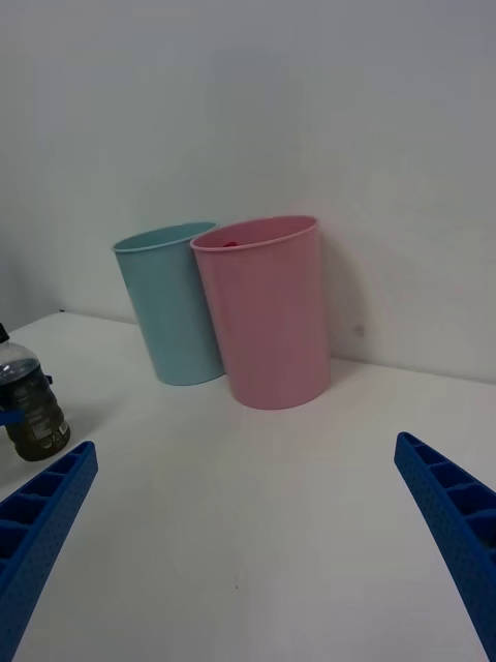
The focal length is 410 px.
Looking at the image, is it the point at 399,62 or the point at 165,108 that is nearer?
the point at 399,62

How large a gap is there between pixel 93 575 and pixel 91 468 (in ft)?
0.935

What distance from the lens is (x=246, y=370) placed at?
525 mm

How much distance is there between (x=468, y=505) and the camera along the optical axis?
11.0 centimetres

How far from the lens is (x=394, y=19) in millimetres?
406

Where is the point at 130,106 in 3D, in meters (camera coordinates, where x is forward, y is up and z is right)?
(0.655, 0.371, -0.184)

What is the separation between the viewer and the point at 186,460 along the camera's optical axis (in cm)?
47.9

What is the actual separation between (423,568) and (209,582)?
0.558ft

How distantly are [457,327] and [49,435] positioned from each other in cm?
53.5

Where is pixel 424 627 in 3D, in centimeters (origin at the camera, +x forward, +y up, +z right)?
(27.4, -20.0, 12.3)

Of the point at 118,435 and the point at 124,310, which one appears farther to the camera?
the point at 124,310

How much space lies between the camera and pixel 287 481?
0.417m

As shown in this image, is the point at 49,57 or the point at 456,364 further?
the point at 49,57

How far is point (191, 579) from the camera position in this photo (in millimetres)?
338

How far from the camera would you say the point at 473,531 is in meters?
0.098

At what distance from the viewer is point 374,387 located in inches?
21.29

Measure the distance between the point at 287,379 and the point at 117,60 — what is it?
1.840 feet

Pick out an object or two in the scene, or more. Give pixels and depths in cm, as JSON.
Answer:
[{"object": "pink bin", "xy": [267, 309], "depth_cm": 47.1}, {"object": "light blue bin", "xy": [172, 304], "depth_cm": 57.2}]
